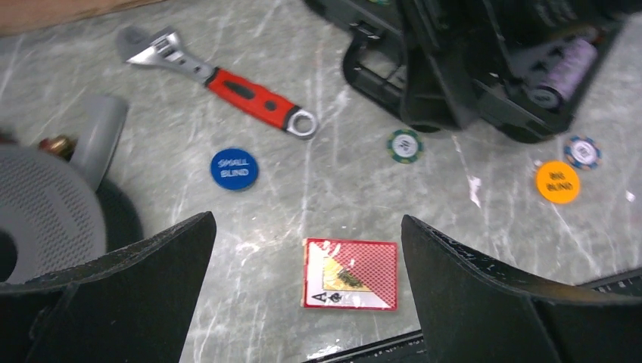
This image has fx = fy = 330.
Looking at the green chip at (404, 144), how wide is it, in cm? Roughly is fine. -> 4
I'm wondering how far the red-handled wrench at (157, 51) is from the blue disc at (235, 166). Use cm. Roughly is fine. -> 17
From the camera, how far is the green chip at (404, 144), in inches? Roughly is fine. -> 14
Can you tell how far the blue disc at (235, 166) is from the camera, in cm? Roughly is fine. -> 35
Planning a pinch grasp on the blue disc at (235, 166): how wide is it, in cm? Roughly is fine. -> 5
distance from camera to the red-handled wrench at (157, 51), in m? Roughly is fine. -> 0.37
